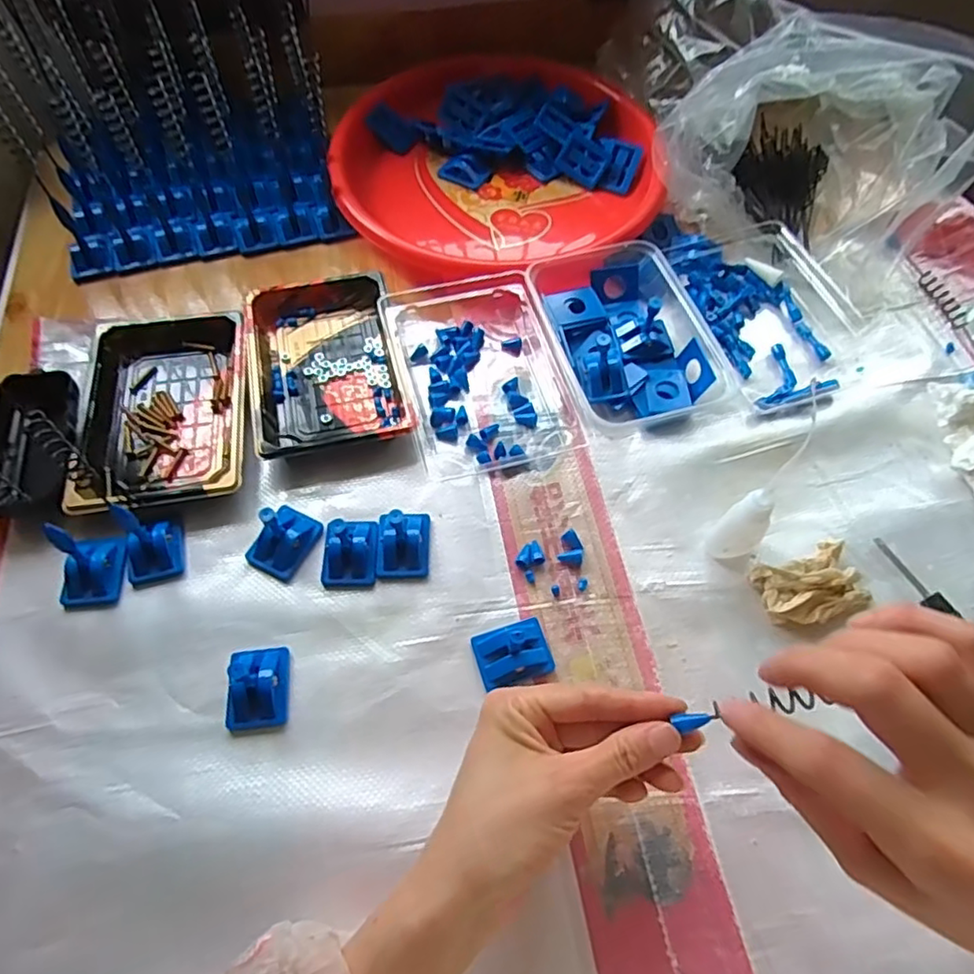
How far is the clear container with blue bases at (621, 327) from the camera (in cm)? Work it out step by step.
Endpoints: (595, 252), (670, 422)
Physical size ≈ 14.3 cm
Size in pixels = √((670 − 595)² + (422 − 252)²) = 186 px
Focal length ≈ 620 px
Distance from the camera = focal length × physical size ÷ size in pixels = 620 × 14.3 ÷ 186 = 47.7 cm
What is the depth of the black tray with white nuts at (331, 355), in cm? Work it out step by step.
Endpoints: (308, 283), (337, 444)
Physical size ≈ 12.3 cm
Size in pixels = √((337 − 308)² + (444 − 283)²) = 164 px
Distance from the camera = focal length × physical size ÷ size in pixels = 620 × 12.3 ÷ 164 = 46.5 cm
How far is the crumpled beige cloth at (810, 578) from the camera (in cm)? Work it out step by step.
Endpoints: (762, 602), (859, 573)
Physical size ≈ 6.3 cm
Size in pixels = √((859 − 762)² + (602 − 573)²) = 101 px
Distance from the camera = focal length × physical size ÷ size in pixels = 620 × 6.3 ÷ 101 = 38.7 cm
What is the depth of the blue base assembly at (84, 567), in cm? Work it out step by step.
Endpoints: (65, 530), (65, 610)
Physical size ≈ 4.8 cm
Size in pixels = 610 − 530 = 80 px
Distance from the camera = focal length × physical size ÷ size in pixels = 620 × 4.8 ÷ 80 = 37.2 cm
